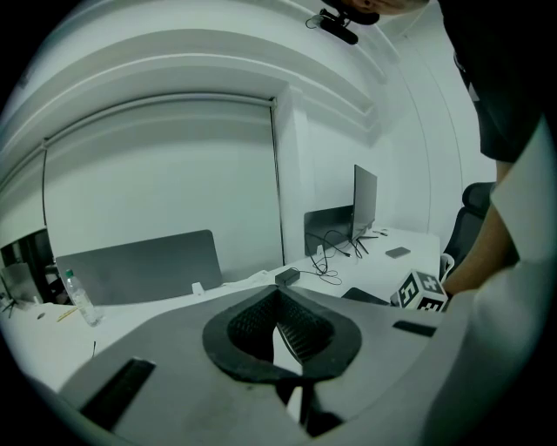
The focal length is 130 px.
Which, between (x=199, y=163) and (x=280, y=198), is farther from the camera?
(x=280, y=198)

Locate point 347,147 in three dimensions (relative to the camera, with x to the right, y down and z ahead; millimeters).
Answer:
(563, -606, 906)

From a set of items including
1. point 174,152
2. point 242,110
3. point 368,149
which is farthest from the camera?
point 368,149

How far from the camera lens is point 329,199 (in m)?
0.851

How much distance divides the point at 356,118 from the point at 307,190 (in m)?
1.044

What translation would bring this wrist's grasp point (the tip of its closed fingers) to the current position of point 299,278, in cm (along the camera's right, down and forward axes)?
(8.6, 18.8, 42.6)

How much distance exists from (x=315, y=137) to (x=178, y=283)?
3.430ft

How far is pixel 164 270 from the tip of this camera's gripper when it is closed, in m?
0.513

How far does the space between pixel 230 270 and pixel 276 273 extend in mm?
372

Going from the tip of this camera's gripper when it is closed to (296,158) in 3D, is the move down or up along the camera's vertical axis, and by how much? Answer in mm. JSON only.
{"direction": "up", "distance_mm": 407}

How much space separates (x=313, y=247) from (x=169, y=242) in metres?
0.662

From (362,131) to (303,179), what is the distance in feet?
3.377

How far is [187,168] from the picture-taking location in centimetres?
59.4

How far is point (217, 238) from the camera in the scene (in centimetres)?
72.0

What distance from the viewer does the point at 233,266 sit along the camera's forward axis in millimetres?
785

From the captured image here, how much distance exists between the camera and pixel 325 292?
0.430 meters

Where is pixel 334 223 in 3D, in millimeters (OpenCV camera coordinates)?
(349, 7, 773)

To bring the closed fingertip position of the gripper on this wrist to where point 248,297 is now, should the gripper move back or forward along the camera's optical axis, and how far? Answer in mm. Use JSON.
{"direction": "back", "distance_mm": 24}

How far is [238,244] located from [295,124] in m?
0.778

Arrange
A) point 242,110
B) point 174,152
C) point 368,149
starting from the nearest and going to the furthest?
point 174,152 → point 242,110 → point 368,149

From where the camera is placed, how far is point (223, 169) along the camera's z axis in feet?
2.253

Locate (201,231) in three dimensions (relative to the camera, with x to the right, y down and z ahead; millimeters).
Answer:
(-274, 32, 432)

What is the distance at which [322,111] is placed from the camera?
742mm

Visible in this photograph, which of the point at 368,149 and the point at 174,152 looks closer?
the point at 174,152

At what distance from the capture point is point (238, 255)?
0.796 m

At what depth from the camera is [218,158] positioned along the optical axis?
66.3 cm

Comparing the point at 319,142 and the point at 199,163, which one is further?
the point at 319,142
